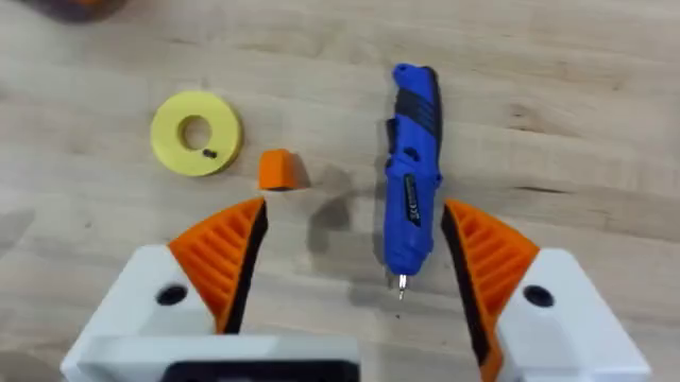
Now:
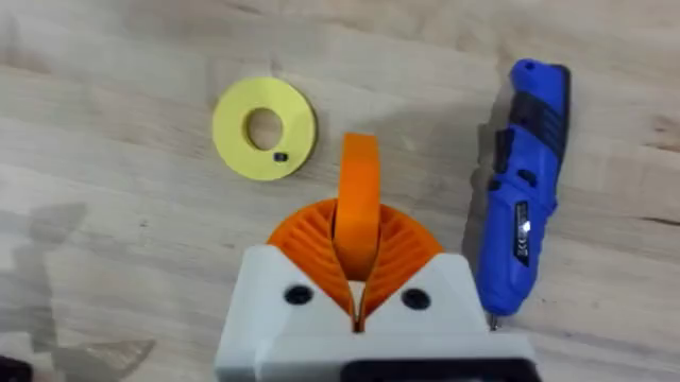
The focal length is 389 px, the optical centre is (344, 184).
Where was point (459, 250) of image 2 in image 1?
[370, 227]
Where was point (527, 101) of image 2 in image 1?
[405, 95]
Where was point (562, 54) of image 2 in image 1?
[433, 62]
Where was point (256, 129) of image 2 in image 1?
[191, 134]
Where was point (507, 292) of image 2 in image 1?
[408, 253]
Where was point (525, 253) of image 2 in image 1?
[417, 216]
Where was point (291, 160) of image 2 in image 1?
[219, 157]
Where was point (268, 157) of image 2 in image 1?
[198, 155]
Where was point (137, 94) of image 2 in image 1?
[86, 112]
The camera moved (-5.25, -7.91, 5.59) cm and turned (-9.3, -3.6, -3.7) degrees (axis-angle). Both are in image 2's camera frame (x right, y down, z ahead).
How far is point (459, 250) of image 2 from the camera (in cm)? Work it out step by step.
Match in image 1: (370, 227)
Lens distortion: small
Without the rotation = (370, 227) rotated by (9.3, 3.6, 3.7) degrees = (394, 166)
Parallax in y = 166 − 250 = -84 px
Pixels from centre = 166 − 184 = -18 px
Depth = (focal length × move down − pixels from centre × move ahead) / parallax = (389 × (-7.91) − (-18) × 5.59) / (-84) = (-3076.99 − (-100.62)) / (-84) = -2976.37 / (-84) = 35.4 cm
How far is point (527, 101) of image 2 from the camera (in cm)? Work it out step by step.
Match in image 1: (405, 95)
Lens distortion: small
Without the rotation = (405, 95) rotated by (9.3, 3.6, 3.7) degrees = (442, 29)
Parallax in x = 442 − 527 = -85 px
Pixels from centre = 442 − 344 = 98 px
Depth = (focal length × move right − pixels from centre × move ahead) / parallax = (389 × (-5.25) − 98 × 5.59) / (-85) = (-2042.25 − 547.82) / (-85) = -2590.07 / (-85) = 30.5 cm
